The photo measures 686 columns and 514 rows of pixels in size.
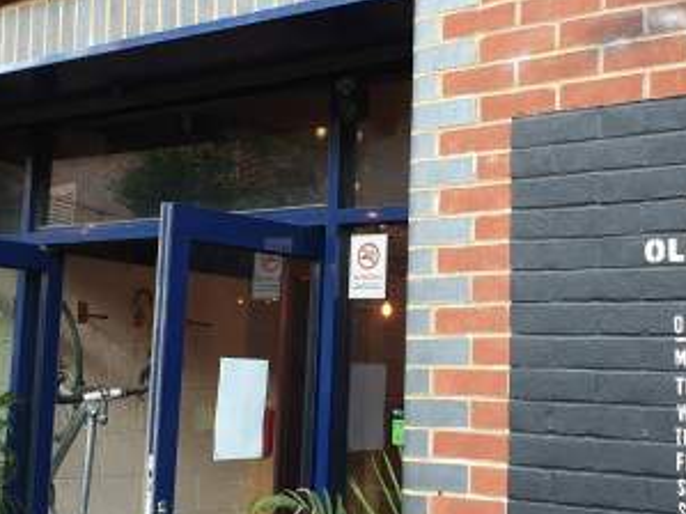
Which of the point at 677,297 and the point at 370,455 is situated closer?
the point at 677,297

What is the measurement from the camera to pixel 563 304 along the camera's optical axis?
107 inches

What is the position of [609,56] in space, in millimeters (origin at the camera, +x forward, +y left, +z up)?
(2702, -675, 509)

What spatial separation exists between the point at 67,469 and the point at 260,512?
214 centimetres

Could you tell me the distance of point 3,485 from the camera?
15.4 feet

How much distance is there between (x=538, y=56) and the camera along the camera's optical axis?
2821 mm

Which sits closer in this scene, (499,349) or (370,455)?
(499,349)

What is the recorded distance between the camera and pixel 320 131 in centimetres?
396

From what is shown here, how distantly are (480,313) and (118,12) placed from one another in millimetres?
1791

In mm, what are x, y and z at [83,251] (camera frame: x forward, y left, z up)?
(4950, 1177, 27)

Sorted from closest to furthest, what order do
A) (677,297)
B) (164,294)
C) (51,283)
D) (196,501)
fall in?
(677,297), (164,294), (196,501), (51,283)

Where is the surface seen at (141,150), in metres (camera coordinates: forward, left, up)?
(4.58, 0.85, 0.45)

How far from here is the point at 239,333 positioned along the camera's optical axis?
3797 millimetres

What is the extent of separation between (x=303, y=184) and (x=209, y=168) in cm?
52

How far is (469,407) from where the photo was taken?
9.28 feet

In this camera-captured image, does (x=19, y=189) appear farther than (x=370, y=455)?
Yes

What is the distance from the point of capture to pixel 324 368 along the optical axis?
376 centimetres

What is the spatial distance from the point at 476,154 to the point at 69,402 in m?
3.19

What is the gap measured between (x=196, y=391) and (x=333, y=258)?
699mm

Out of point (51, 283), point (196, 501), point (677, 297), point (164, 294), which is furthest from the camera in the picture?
point (51, 283)

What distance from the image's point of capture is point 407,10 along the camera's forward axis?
10.7 feet

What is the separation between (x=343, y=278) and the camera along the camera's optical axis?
3785mm

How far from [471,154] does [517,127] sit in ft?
0.50
